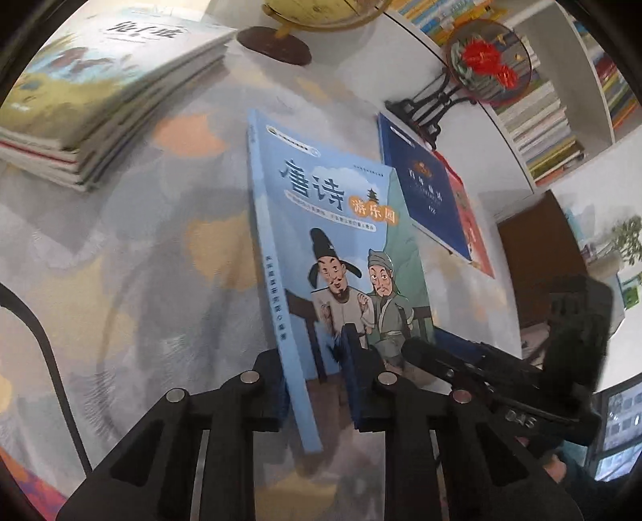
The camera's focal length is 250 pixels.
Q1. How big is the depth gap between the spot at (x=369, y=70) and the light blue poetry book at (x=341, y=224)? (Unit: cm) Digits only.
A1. 20.4

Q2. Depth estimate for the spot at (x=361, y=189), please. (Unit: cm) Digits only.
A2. 20.3

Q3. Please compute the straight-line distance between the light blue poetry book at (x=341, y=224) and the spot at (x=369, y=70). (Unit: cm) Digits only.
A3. 43.2

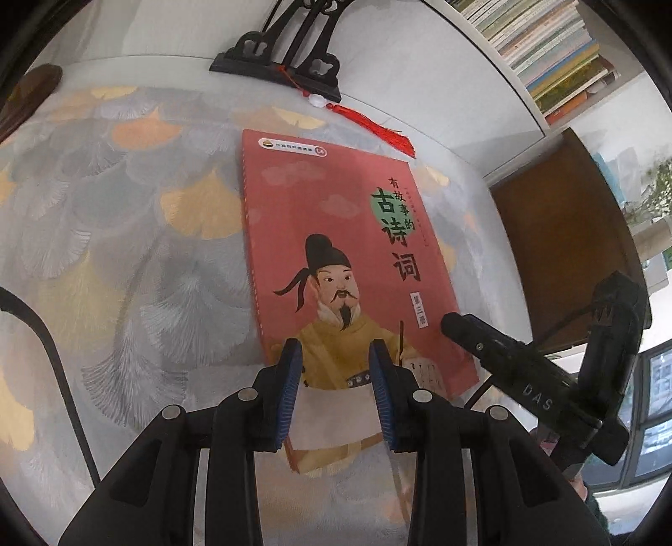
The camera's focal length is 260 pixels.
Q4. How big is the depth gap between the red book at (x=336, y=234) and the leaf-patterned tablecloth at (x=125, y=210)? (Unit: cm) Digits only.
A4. 6.3

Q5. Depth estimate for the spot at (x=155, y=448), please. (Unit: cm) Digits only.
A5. 4.9

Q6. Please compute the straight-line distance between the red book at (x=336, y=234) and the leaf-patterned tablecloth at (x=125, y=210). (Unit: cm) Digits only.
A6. 13.3

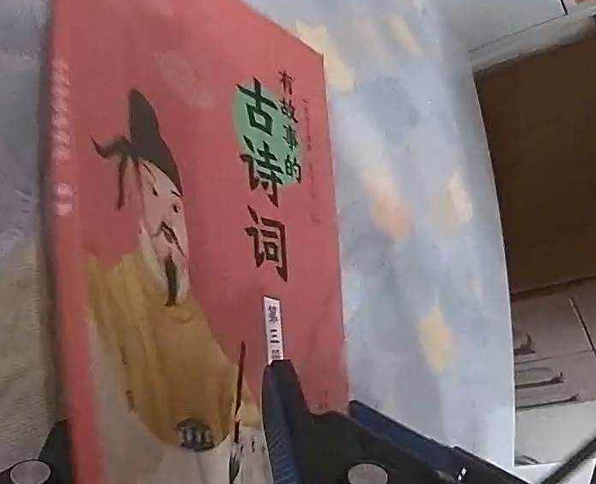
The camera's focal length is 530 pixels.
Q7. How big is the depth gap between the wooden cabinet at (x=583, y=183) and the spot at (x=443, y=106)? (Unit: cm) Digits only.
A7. 12.7

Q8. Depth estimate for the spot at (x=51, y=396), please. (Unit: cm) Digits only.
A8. 11.2

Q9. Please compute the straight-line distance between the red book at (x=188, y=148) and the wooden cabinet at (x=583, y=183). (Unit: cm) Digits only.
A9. 58.5

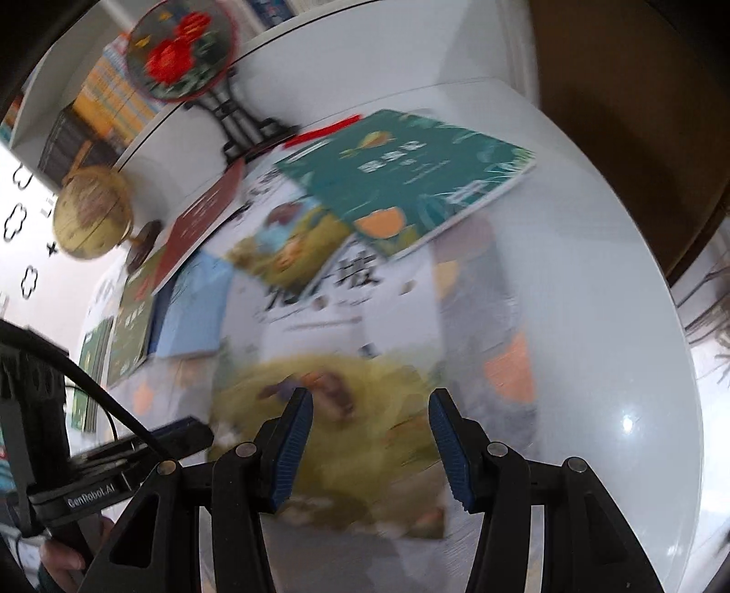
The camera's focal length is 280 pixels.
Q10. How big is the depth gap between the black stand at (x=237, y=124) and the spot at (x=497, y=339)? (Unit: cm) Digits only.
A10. 18.4

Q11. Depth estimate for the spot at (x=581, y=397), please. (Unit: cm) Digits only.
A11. 12.0

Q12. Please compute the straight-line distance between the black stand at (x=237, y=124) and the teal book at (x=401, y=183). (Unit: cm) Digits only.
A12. 33.8

